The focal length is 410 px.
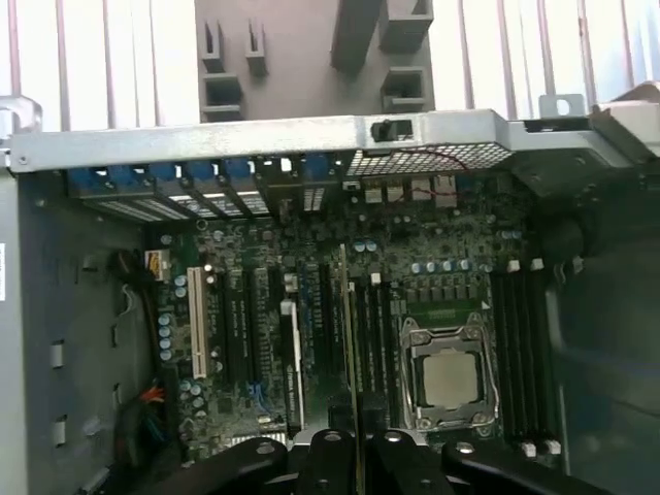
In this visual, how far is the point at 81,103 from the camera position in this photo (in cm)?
35.1

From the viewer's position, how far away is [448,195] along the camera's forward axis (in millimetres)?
317

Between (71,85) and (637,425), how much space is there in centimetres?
50.2

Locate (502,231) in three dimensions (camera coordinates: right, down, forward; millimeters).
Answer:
(147, -19, 342)

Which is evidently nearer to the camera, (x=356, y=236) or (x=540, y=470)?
(x=540, y=470)

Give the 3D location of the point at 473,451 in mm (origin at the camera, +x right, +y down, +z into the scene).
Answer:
(39, 53, 110)

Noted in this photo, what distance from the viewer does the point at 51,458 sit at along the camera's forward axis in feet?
0.644

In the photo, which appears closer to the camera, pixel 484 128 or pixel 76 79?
pixel 484 128

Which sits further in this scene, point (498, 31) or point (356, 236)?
point (498, 31)

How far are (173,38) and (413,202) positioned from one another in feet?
0.838

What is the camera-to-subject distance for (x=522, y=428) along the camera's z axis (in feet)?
1.103

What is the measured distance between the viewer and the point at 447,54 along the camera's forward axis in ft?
1.223

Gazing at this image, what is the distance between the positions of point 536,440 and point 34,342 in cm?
35.3

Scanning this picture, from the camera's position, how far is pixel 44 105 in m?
0.348

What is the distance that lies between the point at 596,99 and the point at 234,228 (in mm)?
353

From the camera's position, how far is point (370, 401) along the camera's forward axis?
0.150 metres

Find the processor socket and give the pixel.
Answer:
[449, 375]

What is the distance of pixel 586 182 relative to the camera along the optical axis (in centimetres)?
25.4
